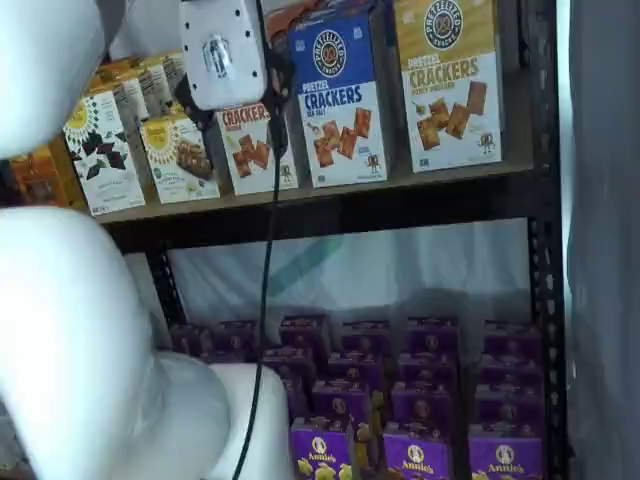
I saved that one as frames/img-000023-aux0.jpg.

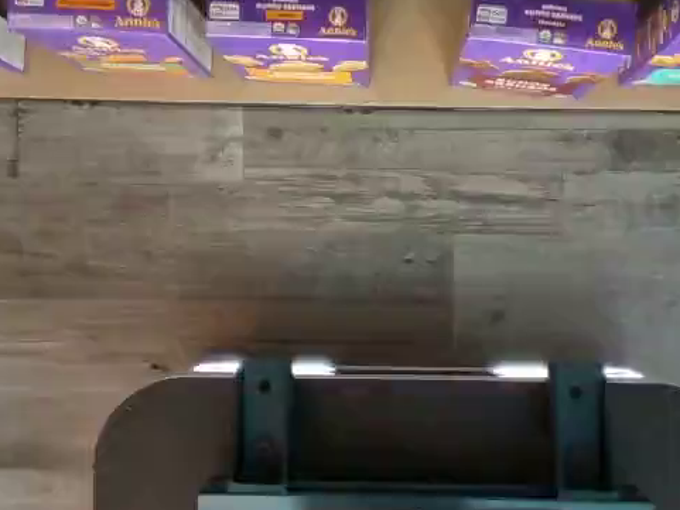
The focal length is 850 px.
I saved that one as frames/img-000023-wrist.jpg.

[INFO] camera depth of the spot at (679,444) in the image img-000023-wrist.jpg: 25.2 in
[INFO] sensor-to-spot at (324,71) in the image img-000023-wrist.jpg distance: 33.2 in
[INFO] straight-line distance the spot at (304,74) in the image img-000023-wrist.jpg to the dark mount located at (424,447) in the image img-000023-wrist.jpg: 15.9 in
